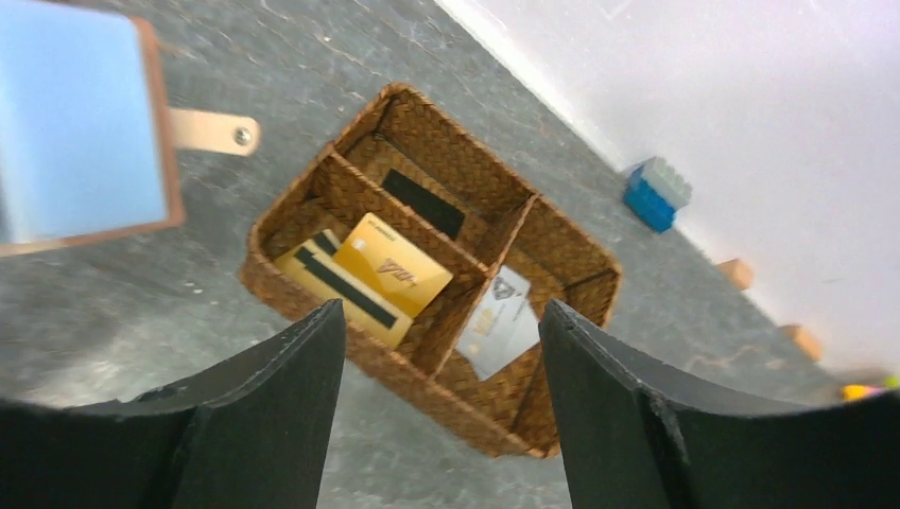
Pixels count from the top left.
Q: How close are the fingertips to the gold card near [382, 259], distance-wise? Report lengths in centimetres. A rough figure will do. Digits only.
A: 22
